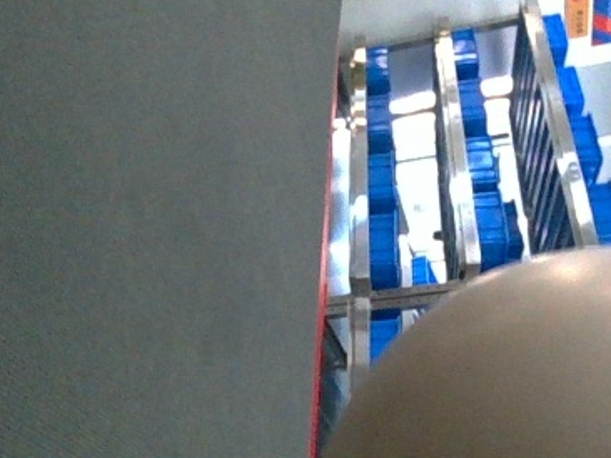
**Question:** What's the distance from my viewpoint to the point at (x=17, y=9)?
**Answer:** 13.1 in

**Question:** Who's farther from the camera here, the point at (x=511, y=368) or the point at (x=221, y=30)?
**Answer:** the point at (x=221, y=30)

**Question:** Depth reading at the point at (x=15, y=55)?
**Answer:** 12.8 in

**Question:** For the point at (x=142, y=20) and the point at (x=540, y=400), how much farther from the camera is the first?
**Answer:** 15.5 in

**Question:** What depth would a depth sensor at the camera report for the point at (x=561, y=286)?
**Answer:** 3.2 in

